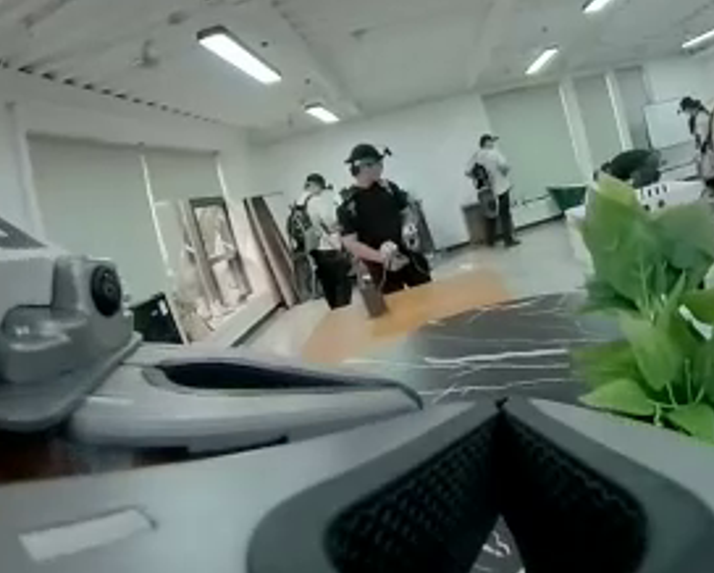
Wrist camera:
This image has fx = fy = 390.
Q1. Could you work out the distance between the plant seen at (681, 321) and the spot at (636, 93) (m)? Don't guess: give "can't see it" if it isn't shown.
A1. 5.18

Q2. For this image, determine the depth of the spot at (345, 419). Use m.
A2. 0.12

